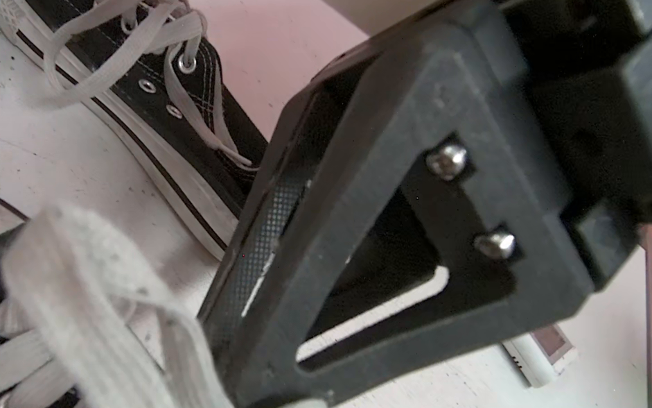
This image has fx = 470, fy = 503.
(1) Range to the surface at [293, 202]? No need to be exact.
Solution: 5 inches
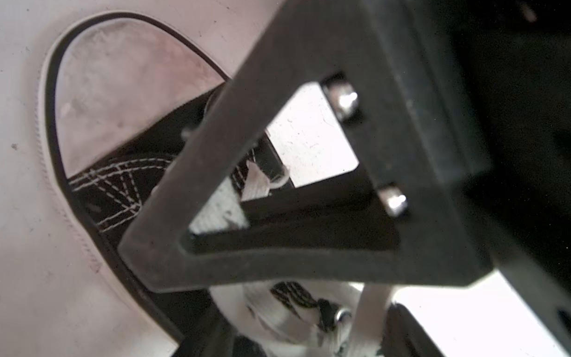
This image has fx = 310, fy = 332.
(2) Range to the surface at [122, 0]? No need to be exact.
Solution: 6 inches
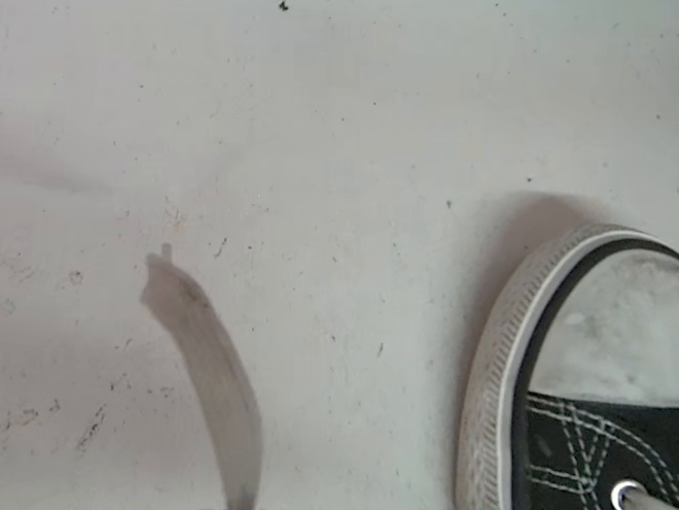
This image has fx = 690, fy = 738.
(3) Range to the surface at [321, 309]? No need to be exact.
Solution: 9 inches
